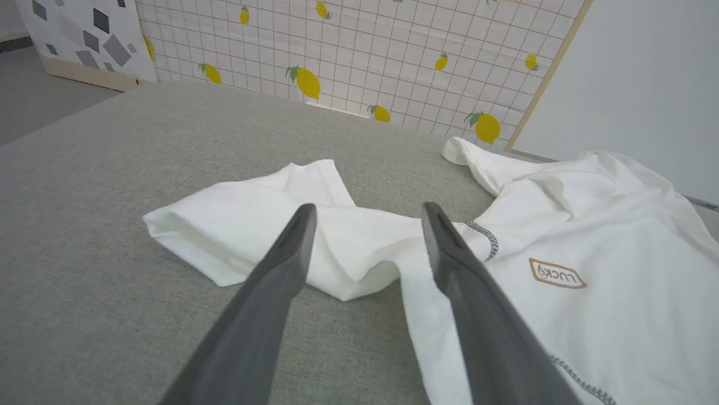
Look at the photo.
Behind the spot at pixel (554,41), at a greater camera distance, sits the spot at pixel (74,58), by 280 mm.
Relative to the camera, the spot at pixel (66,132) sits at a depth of 265 mm.
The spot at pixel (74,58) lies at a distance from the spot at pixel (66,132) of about 1145 mm.
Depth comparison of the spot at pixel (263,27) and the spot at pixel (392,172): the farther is the spot at pixel (263,27).
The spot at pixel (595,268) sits 208 mm from the camera.
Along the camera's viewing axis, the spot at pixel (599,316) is 180 mm out.
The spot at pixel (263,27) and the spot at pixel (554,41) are 812 mm apart.
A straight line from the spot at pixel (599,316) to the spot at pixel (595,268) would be 44 mm long.
